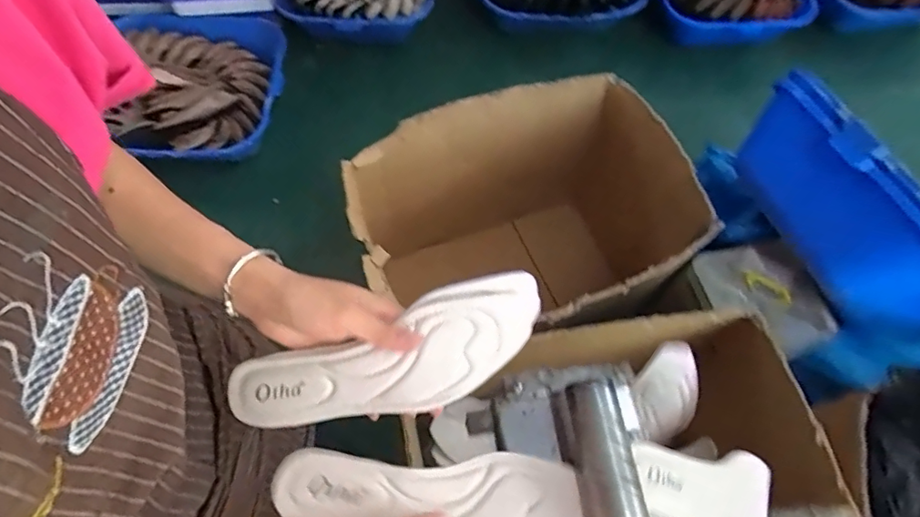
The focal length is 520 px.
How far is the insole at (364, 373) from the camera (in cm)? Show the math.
Endpoints: (233, 415), (541, 300)
True size: about 23.6 cm
Apparent size = sqrt((541 - 233)^2 + (415 - 300)^2) = 329 px
Depth = focal length * true size / apparent size = 520 * 23.6 / 329 = 37.3 cm
